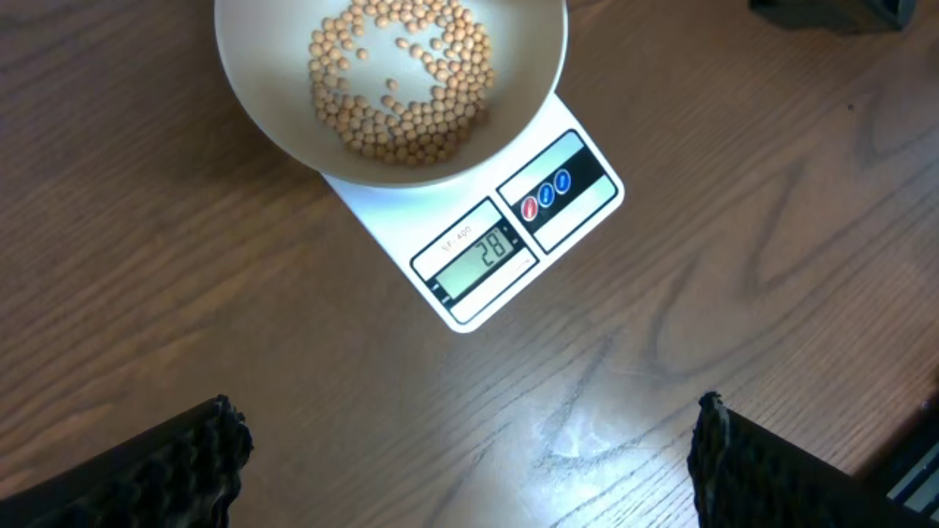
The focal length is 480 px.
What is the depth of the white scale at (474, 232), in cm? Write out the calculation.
Actual size ≈ 15.1 cm
Opposite edges: (393, 258), (569, 112)
Size in the image = √((569 − 393)² + (258 − 112)²) = 229 px
Distance from the camera = focal length × actual size ÷ size in the image = 480 × 15.1 ÷ 229 = 31.7 cm
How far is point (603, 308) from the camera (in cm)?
33.4
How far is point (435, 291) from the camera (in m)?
0.306
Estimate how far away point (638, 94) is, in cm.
34.4
